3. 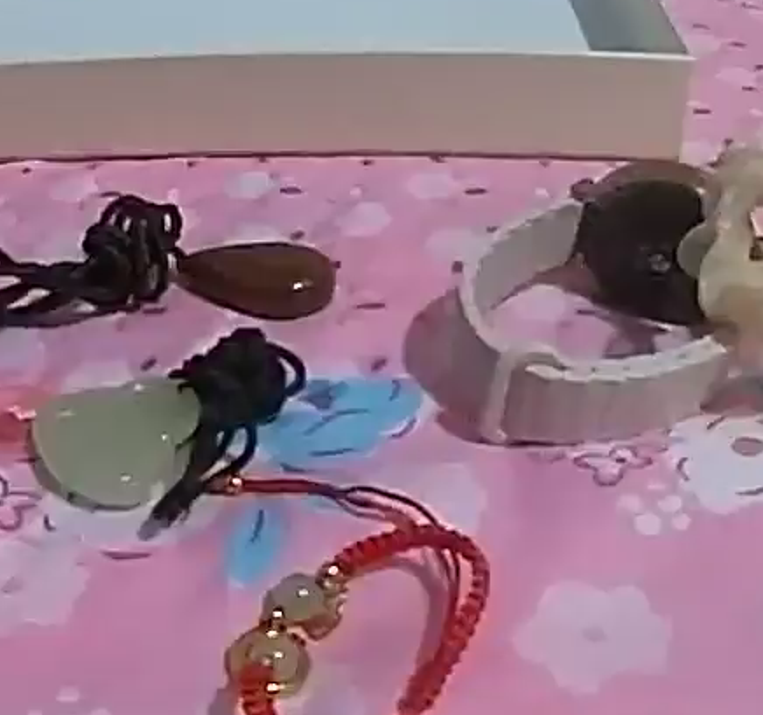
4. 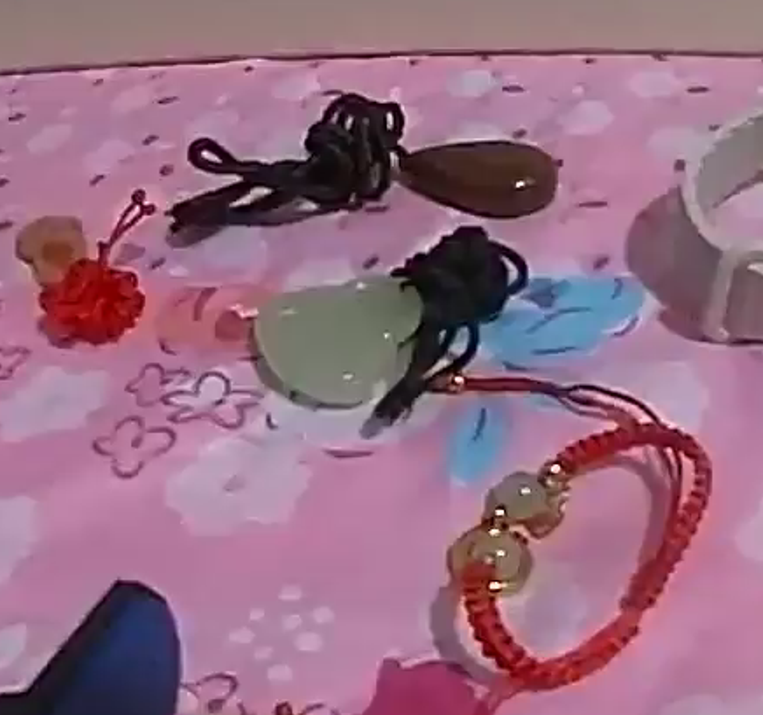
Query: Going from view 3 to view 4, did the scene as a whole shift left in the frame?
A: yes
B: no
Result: B
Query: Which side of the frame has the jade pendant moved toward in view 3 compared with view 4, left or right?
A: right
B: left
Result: B
